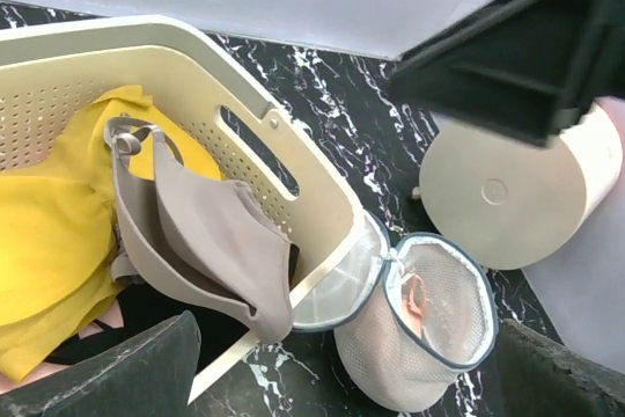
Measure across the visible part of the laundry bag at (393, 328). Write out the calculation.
True span ~ 19.9 cm
Edges: (354, 381), (456, 246)
Apparent span = sqrt((456 - 354)**2 + (381 - 246)**2) = 169 px
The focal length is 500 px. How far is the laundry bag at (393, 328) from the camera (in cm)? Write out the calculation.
Depth = focal length * true span / apparent span = 500 * 19.9 / 169 = 58.9 cm
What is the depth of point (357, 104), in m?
0.852
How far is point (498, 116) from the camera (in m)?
0.221
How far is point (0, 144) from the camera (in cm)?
39.9
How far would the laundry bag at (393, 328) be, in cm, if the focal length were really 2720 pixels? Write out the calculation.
Depth = focal length * true span / apparent span = 2720 * 19.9 / 169 = 320.3 cm
